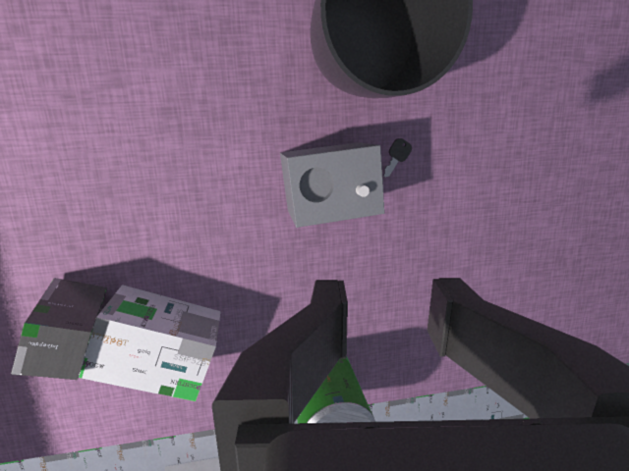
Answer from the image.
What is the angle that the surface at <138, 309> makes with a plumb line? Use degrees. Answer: ~0°
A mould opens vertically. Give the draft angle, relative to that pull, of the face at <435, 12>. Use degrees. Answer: ~4°
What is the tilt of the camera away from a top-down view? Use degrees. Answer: ~18°
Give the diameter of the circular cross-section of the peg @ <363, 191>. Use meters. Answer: ~0.009m
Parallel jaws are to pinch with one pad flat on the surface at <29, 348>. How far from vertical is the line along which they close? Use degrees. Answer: ~10°
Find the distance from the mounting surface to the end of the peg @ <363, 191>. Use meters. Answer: ~0.009m
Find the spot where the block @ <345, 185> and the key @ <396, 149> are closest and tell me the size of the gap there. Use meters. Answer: ~0.025m
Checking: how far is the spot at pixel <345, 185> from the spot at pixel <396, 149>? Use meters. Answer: ~0.102m
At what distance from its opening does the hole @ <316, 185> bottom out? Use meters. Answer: ~0.010m
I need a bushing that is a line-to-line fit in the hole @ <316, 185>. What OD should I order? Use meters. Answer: ~0.031m
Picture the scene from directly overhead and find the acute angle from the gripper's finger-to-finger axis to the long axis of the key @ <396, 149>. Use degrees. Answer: ~59°
